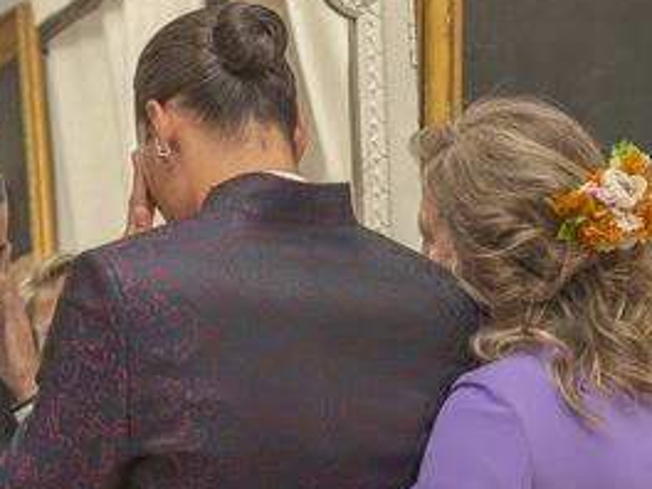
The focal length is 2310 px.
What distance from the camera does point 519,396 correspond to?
112 inches

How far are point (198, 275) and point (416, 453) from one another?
374 millimetres

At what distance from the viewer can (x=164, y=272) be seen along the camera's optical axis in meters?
2.76

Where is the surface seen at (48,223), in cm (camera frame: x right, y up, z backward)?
(-46, 3, -382)

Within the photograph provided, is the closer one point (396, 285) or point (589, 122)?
point (396, 285)

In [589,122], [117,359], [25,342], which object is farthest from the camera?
[589,122]

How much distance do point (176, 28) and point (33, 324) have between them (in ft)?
3.17

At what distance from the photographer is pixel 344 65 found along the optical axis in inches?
162

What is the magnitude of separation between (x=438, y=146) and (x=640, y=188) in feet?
0.95

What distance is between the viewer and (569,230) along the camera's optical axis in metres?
2.90

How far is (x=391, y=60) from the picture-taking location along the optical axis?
415 centimetres

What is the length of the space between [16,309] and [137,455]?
1.07m

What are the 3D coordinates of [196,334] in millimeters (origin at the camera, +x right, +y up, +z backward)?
(-154, -107, -2751)

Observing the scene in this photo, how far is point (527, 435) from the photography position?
2.82 meters

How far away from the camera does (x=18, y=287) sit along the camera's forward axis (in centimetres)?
380

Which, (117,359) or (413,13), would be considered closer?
(117,359)

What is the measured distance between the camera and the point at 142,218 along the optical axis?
353 cm

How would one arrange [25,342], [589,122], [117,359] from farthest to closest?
1. [589,122]
2. [25,342]
3. [117,359]

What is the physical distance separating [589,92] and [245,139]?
1.66 meters

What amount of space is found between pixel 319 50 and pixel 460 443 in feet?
4.64

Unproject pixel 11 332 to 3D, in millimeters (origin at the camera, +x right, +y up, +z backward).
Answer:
(-515, -143, -3784)

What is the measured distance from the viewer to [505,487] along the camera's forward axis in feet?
9.18

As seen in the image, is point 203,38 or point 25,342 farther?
point 25,342
